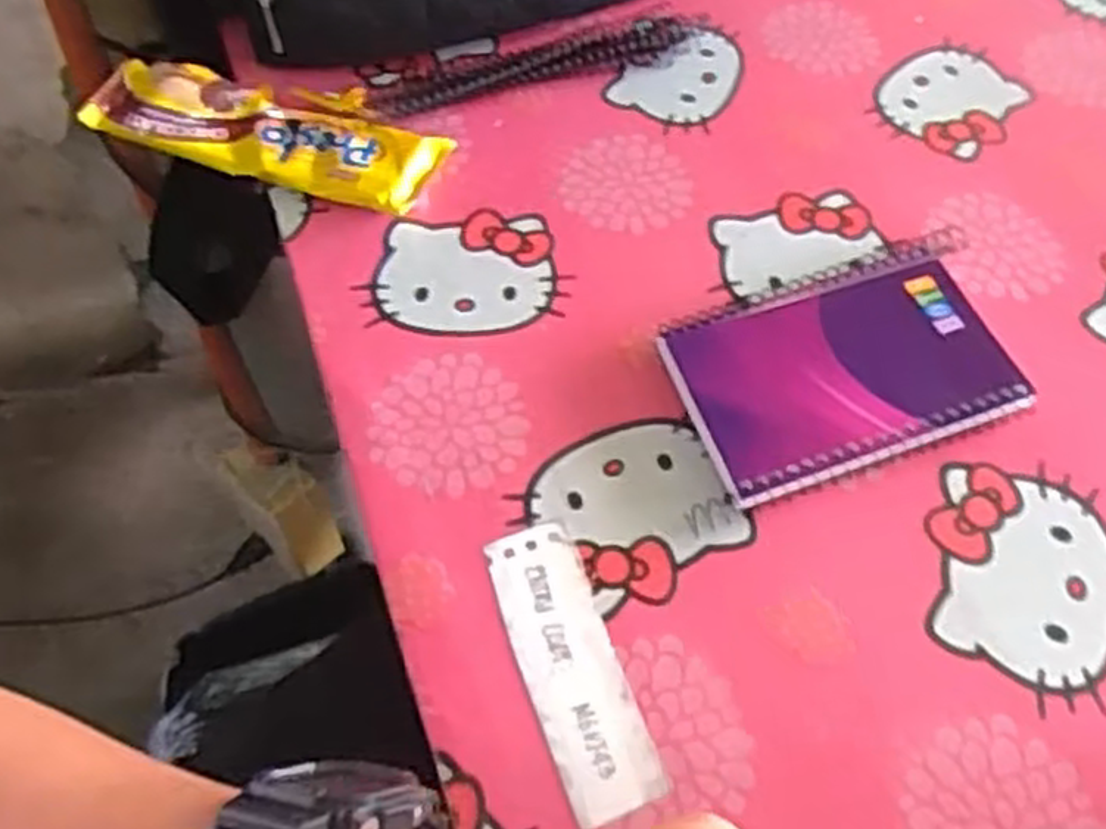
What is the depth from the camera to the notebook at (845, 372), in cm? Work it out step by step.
Edges: (694, 430), (986, 322)
Physical size parallel to the image plane ≈ 12.9 cm
Size in pixels = √((986 - 694)² + (430 - 322)²) = 311 px
Focal length ≈ 1080 px
Depth = focal length × physical size / size in pixels = 1080 × 12.9 / 311 = 44.8 cm
